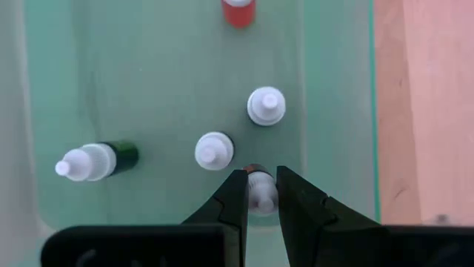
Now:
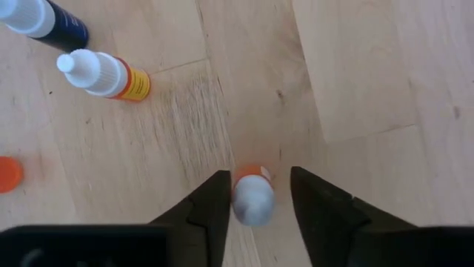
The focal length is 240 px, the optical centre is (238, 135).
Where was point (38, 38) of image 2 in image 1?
out of view
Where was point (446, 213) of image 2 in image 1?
out of view
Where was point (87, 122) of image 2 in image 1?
out of view
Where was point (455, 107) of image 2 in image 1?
out of view
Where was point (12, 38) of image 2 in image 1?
out of view
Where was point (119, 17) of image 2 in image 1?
out of view
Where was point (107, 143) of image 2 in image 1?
out of view
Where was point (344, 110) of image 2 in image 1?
out of view
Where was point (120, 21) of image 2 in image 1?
out of view
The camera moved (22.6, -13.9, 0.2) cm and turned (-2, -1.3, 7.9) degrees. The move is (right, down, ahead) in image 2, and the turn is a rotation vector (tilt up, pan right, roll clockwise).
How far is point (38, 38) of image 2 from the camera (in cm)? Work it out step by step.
Same point in image 1: out of view, so can't triangulate
Depth ~ 10.2 cm
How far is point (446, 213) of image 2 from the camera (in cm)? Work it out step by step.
Same point in image 1: out of view, so can't triangulate
Depth ~ 11.9 cm
